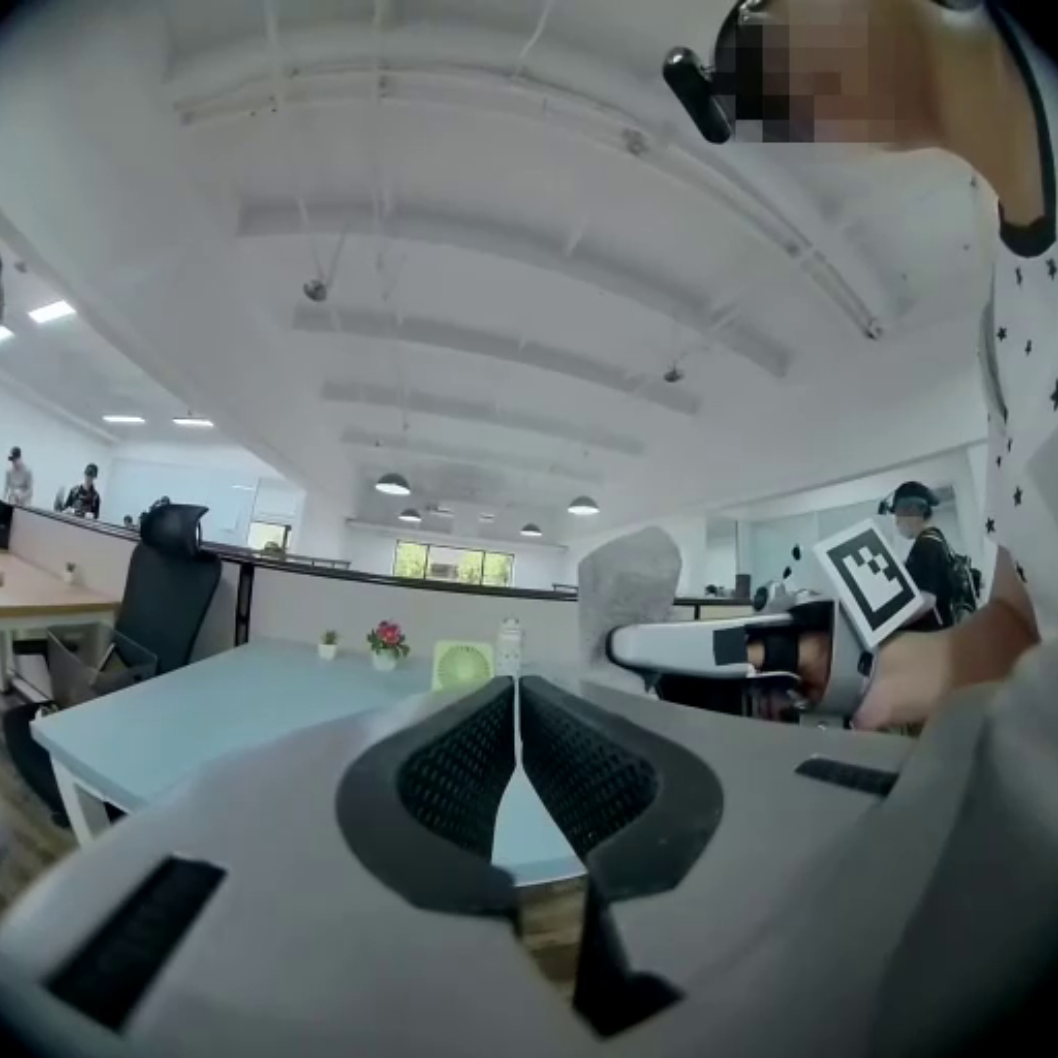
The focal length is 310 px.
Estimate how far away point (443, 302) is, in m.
2.842
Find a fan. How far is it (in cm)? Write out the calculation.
Location: (459, 666)
Edge pixels: (432, 665), (494, 665)
Size in the image = 494 - 432 = 62 px
Physical size ≈ 13.4 cm
Depth = focal length · physical size / size in the image = 310 · 13.4 / 62 = 67.0 cm
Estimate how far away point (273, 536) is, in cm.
447.4
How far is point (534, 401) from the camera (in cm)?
443.6
